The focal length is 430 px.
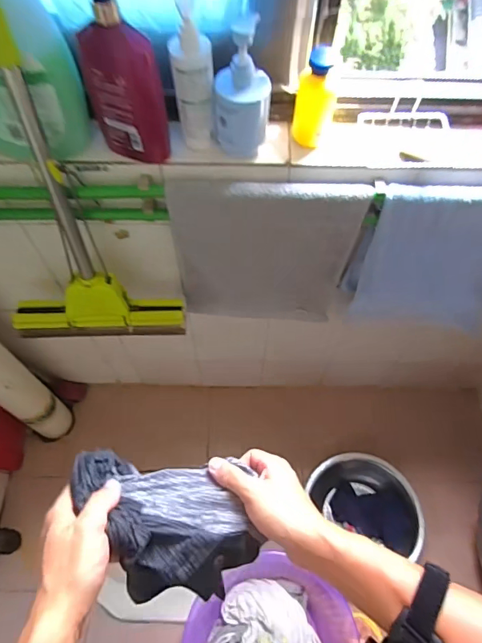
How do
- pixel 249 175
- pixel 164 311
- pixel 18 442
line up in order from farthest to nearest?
pixel 18 442
pixel 164 311
pixel 249 175

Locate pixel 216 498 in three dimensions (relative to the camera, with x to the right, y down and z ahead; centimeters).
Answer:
(-2.5, 18.0, 43.9)

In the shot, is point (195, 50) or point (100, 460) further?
point (195, 50)

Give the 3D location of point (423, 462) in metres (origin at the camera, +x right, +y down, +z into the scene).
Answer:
(0.607, 0.470, 1.436)

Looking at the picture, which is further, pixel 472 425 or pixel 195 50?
pixel 472 425

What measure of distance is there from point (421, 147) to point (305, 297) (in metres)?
0.37

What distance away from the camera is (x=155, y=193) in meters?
0.70

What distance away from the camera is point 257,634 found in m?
1.06

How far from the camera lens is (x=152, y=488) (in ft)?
1.44

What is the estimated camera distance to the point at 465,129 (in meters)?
0.66

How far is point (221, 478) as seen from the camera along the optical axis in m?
0.45

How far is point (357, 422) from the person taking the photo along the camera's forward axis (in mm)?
1493

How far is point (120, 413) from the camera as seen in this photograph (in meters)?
1.49

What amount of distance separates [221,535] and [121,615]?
41.38 inches

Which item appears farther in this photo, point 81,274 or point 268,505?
point 81,274

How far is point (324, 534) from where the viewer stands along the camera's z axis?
38.1cm

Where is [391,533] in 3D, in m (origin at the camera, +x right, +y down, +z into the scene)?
(0.427, 0.603, 1.226)

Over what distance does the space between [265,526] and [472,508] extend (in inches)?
48.95

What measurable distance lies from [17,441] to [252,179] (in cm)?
106.1

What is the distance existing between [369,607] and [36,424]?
1130mm

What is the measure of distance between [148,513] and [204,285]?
1.636 ft

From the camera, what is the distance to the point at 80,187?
0.67 metres

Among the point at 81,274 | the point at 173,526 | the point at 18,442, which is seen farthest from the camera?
the point at 18,442
